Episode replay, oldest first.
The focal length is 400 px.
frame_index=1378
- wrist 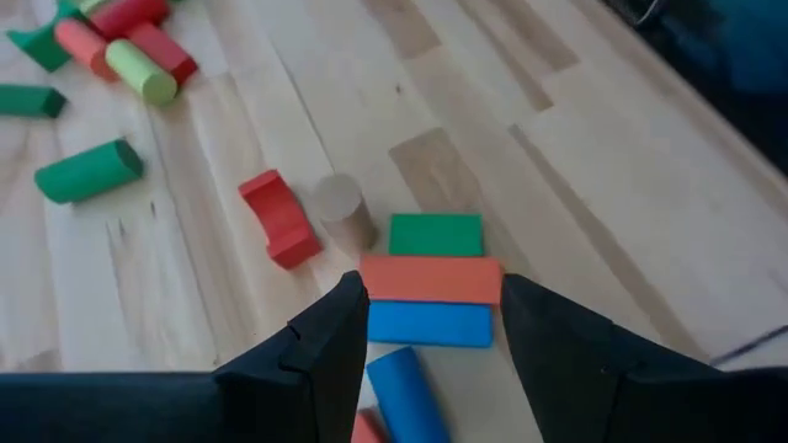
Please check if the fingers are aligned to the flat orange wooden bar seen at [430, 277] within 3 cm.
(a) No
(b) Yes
a
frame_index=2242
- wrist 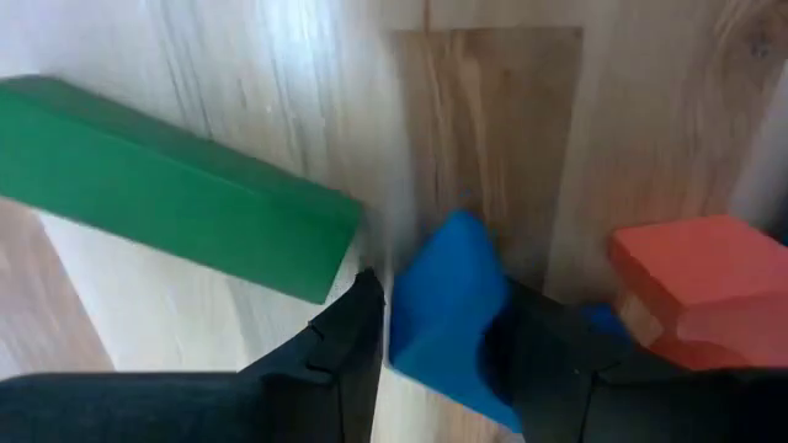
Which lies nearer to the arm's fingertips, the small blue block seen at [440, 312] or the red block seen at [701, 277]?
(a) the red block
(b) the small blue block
b
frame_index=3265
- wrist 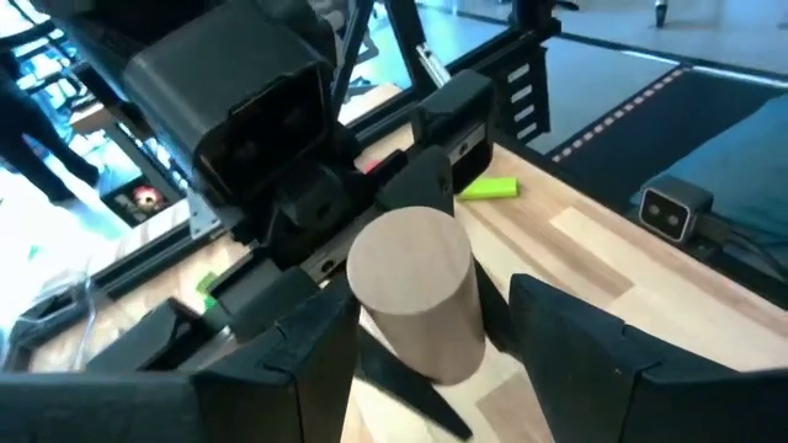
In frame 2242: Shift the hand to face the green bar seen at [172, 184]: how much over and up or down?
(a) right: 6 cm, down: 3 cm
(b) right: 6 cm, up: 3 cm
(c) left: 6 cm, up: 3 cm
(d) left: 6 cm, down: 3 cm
c
